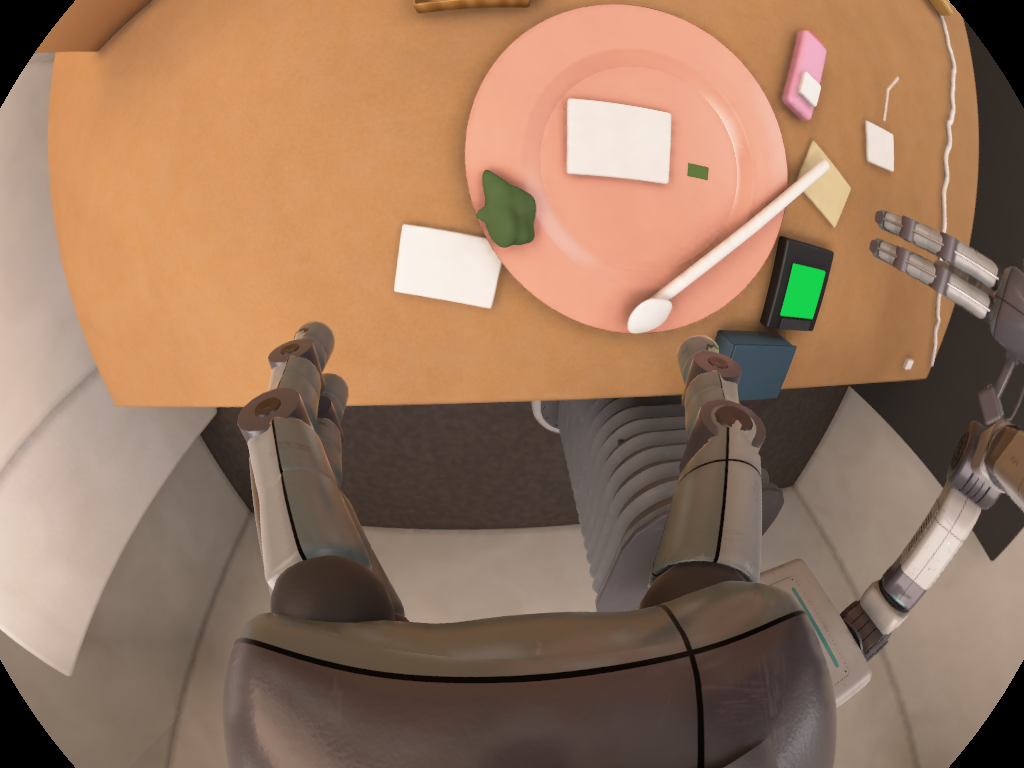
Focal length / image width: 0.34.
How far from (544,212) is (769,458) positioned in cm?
222.8

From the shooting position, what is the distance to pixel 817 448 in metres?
1.78

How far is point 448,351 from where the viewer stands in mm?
483

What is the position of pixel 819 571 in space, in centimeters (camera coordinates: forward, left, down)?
(138.1, -195.3, 119.1)

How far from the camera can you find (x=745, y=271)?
0.40 meters

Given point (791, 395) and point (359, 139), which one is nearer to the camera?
point (359, 139)

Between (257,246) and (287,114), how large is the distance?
18.7cm

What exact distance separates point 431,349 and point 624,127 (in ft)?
1.26

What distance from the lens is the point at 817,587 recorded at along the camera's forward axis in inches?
13.34

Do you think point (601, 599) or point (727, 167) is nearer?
point (727, 167)

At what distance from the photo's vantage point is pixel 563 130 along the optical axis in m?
0.32

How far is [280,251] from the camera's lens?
38.2 centimetres

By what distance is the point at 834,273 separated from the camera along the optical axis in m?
0.42

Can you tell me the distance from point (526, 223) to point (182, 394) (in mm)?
737

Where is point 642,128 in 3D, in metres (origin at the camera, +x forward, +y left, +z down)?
(0.313, -0.152, -0.298)

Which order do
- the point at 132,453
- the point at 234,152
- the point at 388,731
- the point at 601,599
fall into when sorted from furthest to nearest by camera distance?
the point at 132,453, the point at 601,599, the point at 234,152, the point at 388,731

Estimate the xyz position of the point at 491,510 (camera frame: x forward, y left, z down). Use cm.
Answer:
(182.8, 11.2, 69.1)

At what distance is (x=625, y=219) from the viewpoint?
385 mm

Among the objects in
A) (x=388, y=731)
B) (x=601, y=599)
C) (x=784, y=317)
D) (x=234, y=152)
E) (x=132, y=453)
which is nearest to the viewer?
(x=388, y=731)

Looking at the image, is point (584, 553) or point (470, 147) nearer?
point (470, 147)

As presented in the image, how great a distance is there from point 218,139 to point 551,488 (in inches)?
71.45

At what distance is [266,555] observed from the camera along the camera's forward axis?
4.0 centimetres

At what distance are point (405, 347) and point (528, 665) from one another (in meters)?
0.48
